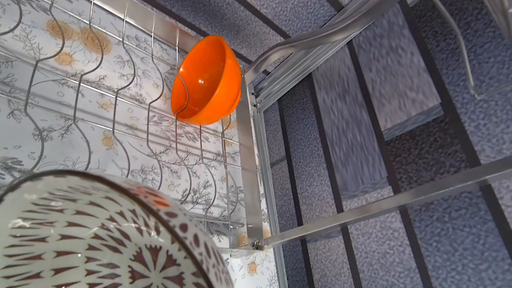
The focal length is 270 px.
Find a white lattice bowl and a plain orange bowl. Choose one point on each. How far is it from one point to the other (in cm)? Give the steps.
White lattice bowl: at (102, 278), depth ≈ 13.3 cm
Plain orange bowl: at (210, 70), depth ≈ 37.7 cm
Difference in the image plane ≈ 19.3 cm
Depth difference = 37.7 − 13.3 = 24.4 cm
Distance = √(difference in the image plane² + depth difference²) = √(19.3² + 24.4²) = 31.1 cm
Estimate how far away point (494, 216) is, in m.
0.310
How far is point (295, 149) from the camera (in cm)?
55.8
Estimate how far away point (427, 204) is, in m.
0.362
